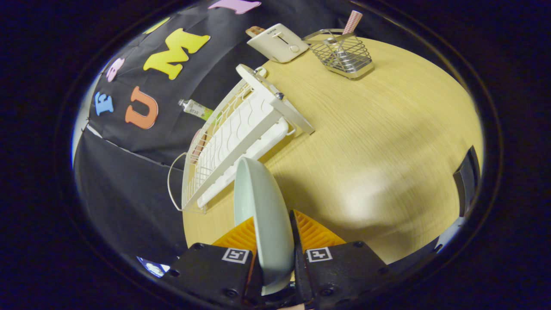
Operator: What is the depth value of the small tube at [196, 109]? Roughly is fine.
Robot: 45 cm
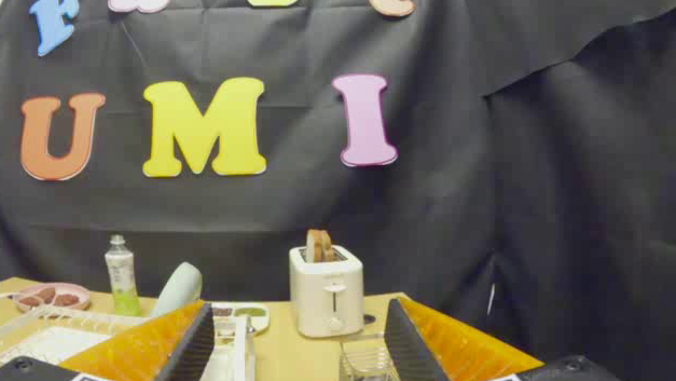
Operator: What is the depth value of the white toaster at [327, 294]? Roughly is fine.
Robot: 59 cm
